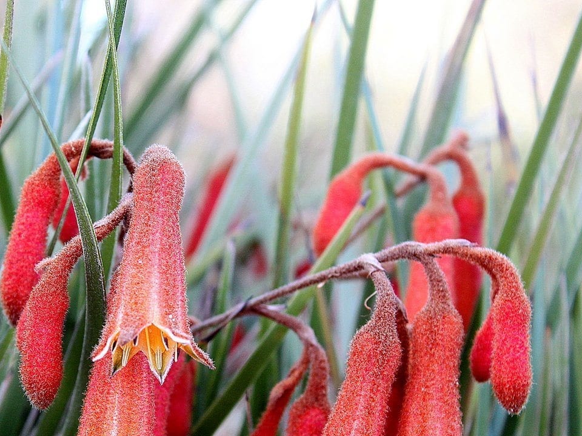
Query: How far off is the fuzzy flower stem at (332, 274) from whoever took this picture in metres? Round it.
Result: The camera is 0.18 meters from the fuzzy flower stem at (332, 274).
Query: From where this photo was taken, how far away is the orange flower tube at (353, 431) in metres? Round it.
Result: About 0.17 meters.
Query: Assess if the spot at (307, 392) is at a larger distance from the camera than the spot at (162, 193). Return a boolean.
Result: true
Query: Compute the depth of the flower bud at (430, 416) in camera coordinates. [metres] Round it.
Result: It's 0.17 meters away.
Query: Guess how far the spot at (435, 369) is from the lens. [metres] Round it.
Result: Its depth is about 0.17 meters.
Query: The flower bud at (430, 416) to the fuzzy flower stem at (332, 274), how far in metres? Round it.
Result: It's about 0.03 meters.
Query: I'd like the distance from the camera to the spot at (342, 422). [metres] Round it.
Result: About 0.17 meters.
Query: Can you estimate how far the orange flower tube at (353, 431) is from the spot at (162, 193) in metres? Round it.
Result: They're about 0.04 meters apart.
